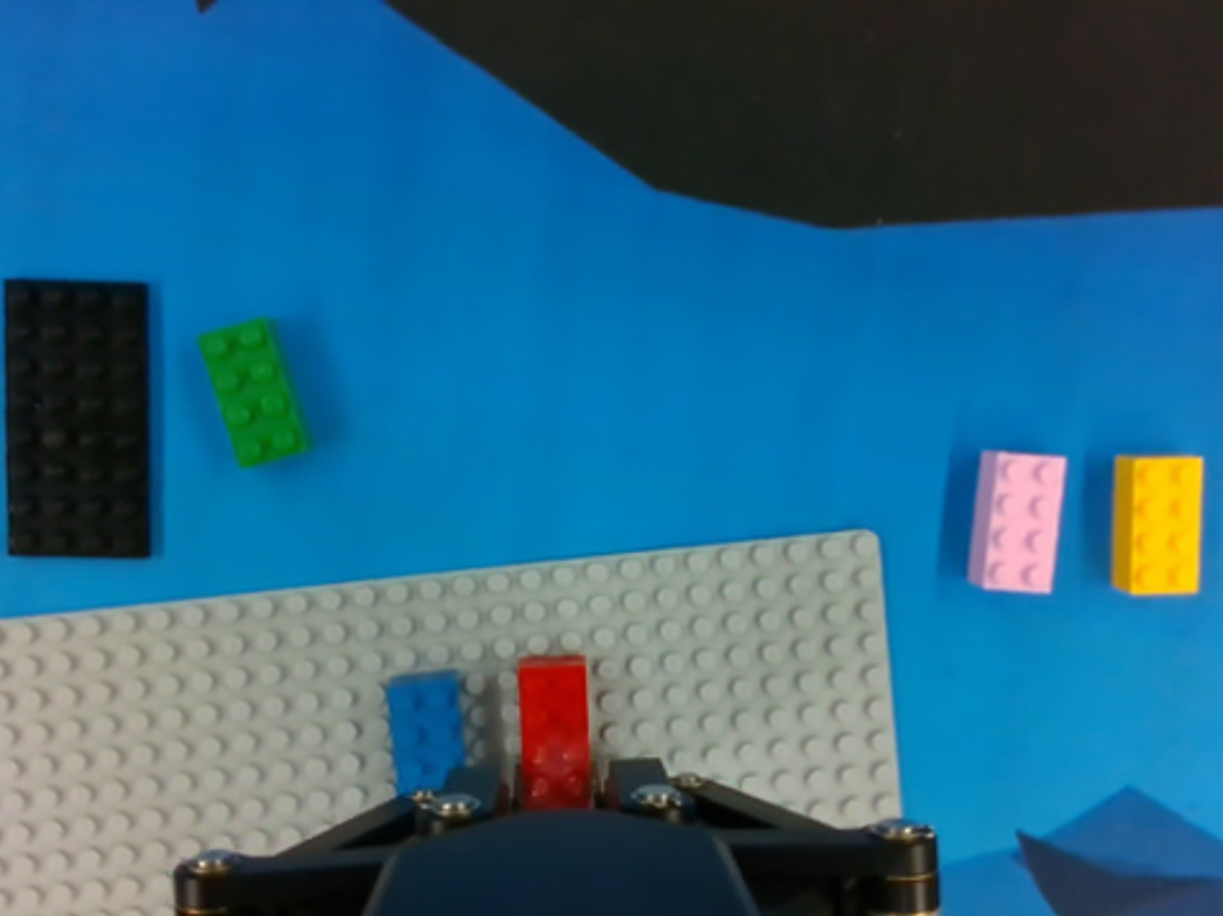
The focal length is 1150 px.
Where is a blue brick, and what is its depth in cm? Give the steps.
Position in the image: (423, 694)
Opposite edges: (393, 734), (461, 728)
Size in pixels = √((461 - 393)² + (734 - 728)²) = 68 px
Actual size ≈ 1.6 cm
Depth = focal length · actual size / size in pixels = 1150 · 1.6 / 68 = 27.1 cm
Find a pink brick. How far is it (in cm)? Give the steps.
Position in the image: (1022, 477)
Opposite edges: (1009, 589), (1024, 454)
Size in pixels = √((1024 - 1009)² + (589 - 454)²) = 136 px
Actual size ≈ 3.2 cm
Depth = focal length · actual size / size in pixels = 1150 · 3.2 / 136 = 27.1 cm
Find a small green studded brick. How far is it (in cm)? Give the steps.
Position in the image: (241, 349)
Opposite edges: (232, 327), (276, 458)
Size in pixels = √((276 - 232)² + (458 - 327)²) = 138 px
Actual size ≈ 3.1 cm
Depth = focal length · actual size / size in pixels = 1150 · 3.1 / 138 = 25.8 cm
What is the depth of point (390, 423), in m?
0.27
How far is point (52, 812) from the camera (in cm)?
27.8
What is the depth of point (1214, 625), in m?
0.28
